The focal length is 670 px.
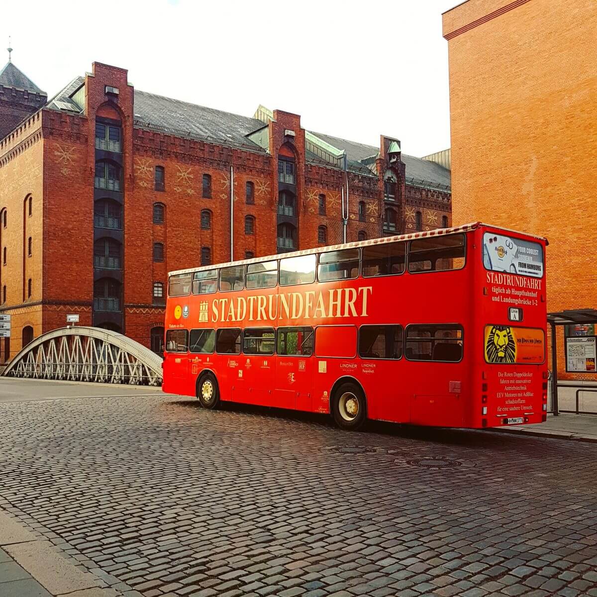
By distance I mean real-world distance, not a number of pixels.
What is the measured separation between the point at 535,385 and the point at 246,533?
8055 mm

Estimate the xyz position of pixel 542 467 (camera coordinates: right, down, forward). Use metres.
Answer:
(3.42, 2.38, 9.38)

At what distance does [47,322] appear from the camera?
135 ft

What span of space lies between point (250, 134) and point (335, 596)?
51.6 metres

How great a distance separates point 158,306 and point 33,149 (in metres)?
12.7

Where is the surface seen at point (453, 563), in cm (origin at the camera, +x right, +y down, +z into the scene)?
(118, 201, 505)

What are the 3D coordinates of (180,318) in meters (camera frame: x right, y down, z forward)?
(-3.41, 0.58, 19.27)

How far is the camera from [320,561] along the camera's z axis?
5109 mm

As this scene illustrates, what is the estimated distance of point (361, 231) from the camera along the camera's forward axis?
184 ft

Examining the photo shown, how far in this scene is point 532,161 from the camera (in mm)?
25984

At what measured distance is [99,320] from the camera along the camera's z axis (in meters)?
42.7

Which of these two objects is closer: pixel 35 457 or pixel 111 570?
pixel 111 570

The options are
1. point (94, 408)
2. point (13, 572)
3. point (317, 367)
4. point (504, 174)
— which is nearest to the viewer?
point (13, 572)

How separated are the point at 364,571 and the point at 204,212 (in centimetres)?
4508

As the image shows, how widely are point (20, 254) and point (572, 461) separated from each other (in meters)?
41.6

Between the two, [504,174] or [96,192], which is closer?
[504,174]

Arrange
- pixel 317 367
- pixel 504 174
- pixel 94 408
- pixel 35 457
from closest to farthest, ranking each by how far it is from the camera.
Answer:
1. pixel 35 457
2. pixel 317 367
3. pixel 94 408
4. pixel 504 174

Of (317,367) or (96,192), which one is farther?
(96,192)

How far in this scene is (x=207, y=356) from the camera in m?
18.1

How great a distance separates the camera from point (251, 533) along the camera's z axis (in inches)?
233

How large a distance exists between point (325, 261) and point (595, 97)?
15379 millimetres

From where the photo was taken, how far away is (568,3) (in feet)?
81.5

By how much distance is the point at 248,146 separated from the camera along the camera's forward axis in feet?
168
